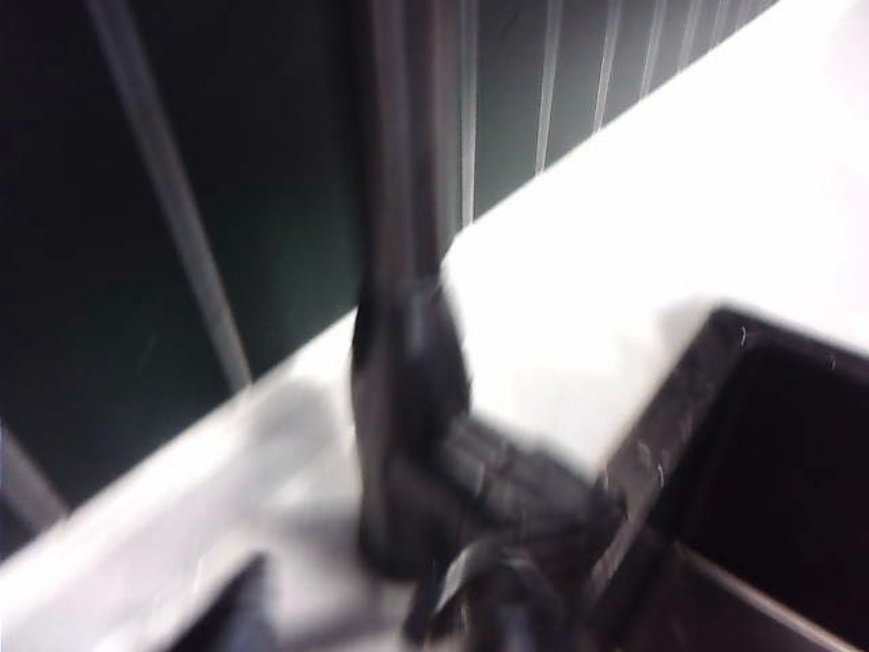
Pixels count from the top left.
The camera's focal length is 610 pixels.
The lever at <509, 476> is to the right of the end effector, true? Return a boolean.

True

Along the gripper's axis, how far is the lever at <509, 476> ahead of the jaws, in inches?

3

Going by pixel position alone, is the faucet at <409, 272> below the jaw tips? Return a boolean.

False

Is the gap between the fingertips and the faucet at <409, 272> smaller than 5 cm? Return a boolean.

False

